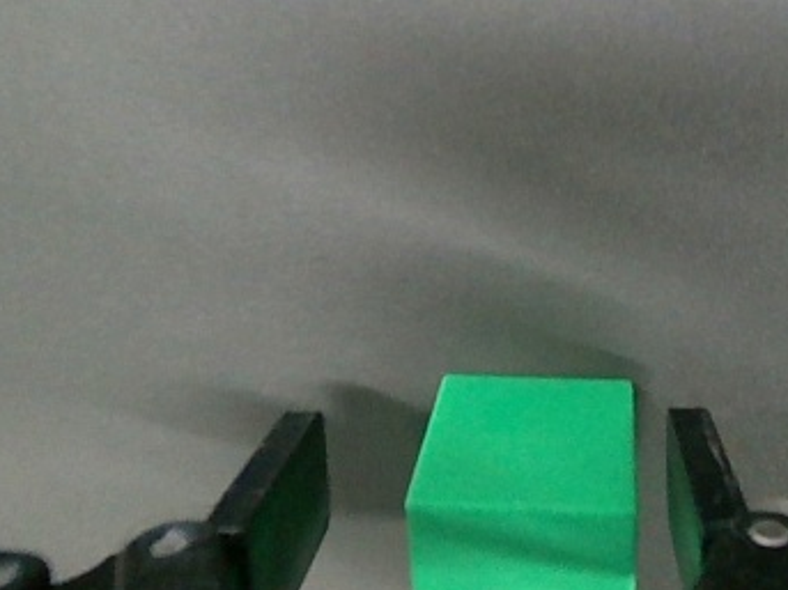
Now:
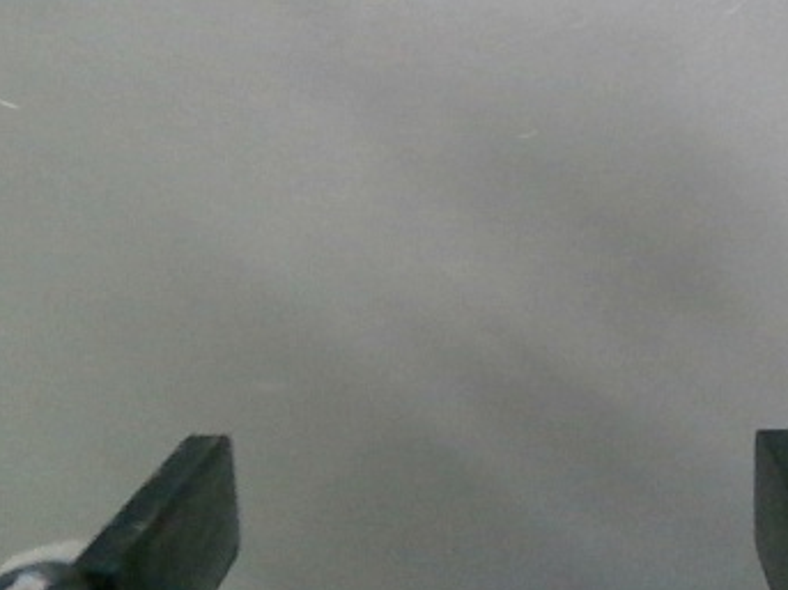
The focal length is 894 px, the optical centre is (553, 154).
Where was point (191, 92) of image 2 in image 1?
out of view
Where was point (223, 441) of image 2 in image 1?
on the gripper
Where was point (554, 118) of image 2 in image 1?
out of view
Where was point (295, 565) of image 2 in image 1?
out of view
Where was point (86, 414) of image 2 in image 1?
out of view
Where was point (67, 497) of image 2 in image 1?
out of view
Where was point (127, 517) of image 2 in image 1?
on the gripper
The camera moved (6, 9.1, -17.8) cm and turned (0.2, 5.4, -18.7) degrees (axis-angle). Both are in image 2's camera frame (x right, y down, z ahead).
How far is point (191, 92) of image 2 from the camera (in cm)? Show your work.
Match in image 1: out of view, so can't triangulate
Depth by eye: about 34.4 cm
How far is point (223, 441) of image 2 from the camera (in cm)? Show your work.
Match in image 1: it moves with the camera, so can't triangulate
Depth by eye: about 14.7 cm
